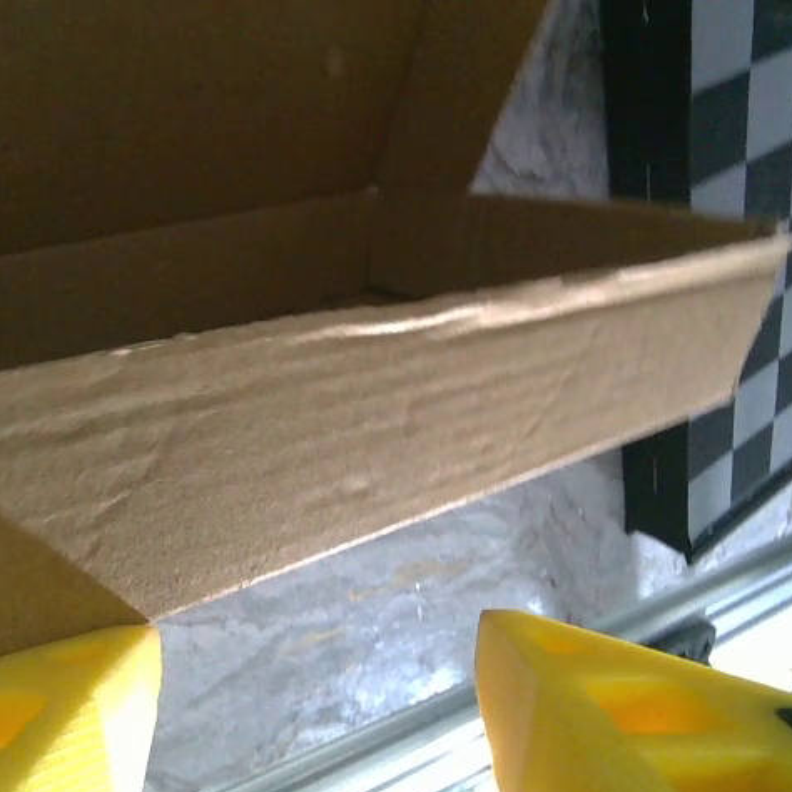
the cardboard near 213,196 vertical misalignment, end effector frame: Up: 4.0 cm
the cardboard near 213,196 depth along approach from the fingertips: 15.2 cm
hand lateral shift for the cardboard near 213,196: Left: 3.2 cm
